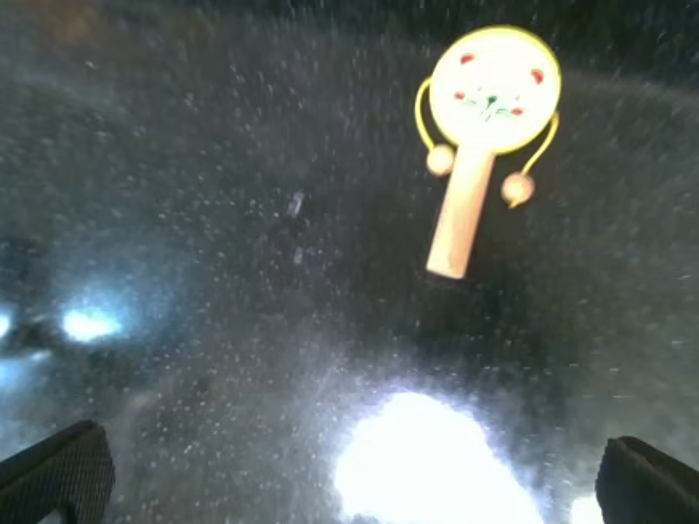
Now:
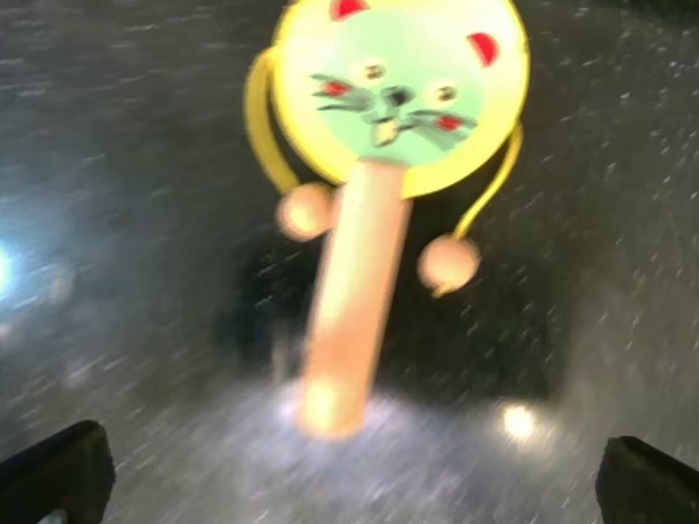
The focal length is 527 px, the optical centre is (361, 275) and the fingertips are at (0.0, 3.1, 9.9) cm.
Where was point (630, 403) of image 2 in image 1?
[637, 284]
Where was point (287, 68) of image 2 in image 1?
[436, 85]
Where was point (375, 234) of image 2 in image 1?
[475, 175]
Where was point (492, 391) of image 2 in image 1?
[545, 273]
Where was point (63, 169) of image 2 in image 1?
[310, 143]
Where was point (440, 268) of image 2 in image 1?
[513, 190]
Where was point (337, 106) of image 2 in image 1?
[461, 103]
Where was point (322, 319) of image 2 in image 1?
[446, 208]
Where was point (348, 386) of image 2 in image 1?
[458, 244]
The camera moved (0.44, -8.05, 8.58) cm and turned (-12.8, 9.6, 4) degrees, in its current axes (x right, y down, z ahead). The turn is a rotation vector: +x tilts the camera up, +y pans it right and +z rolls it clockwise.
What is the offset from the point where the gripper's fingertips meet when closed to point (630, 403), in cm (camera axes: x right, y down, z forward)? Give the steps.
Match in image 1: (637, 284)
Lens distortion: small
Without the rotation = (637, 284) rotated by (12.8, -9.6, -4) degrees = (534, 152)
Parallax in y = 152 - 403 = -251 px
Pixels from centre = 152 - 275 = -123 px
Depth = (focal length * move down - pixels from centre * move ahead) / parallax = (527 * (-8.05) - (-123) * 8.58) / (-251) = (-4242.35 - (-1055.34)) / (-251) = -3187.01 / (-251) = 12.7 cm
Right of the camera = (x - centre x) * depth / focal length = (630 - 361) * 12.7 / 527 = 6.5 cm
Down from the camera = (y - centre y) * depth / focal length = (403 - 275) * 12.7 / 527 = 3.1 cm
From the fingertips = (right, down, depth) - fingertips = (6.5, 3.1, 12.7) - (0.0, 3.1, 9.9) = (6.5, 0.0, 2.8) cm
If I closed now, would that point be between the fingertips? no
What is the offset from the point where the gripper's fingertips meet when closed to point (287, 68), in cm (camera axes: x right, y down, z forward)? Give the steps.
Match in image 1: (436, 85)
Lens distortion: small
Without the rotation = (436, 85) rotated by (12.8, -9.6, -4) degrees = (331, -62)
Parallax in y = -62 - 68 = -130 px
Pixels from centre = -62 - 275 = -337 px
Depth = (focal length * move down - pixels from centre * move ahead) / parallax = (527 * (-8.05) - (-337) * 8.58) / (-130) = (-4242.35 - (-2891.46)) / (-130) = -1350.89 / (-130) = 10.4 cm
Right of the camera = (x - centre x) * depth / focal length = (287 - 361) * 10.4 / 527 = -1.5 cm
Down from the camera = (y - centre y) * depth / focal length = (68 - 275) * 10.4 / 527 = -4.1 cm
From the fingertips = (right, down, depth) - fingertips = (-1.5, -4.1, 10.4) - (0.0, 3.1, 9.9) = (-1.5, -7.2, 0.5) cm
If I closed now, would that point be between the fingertips? no
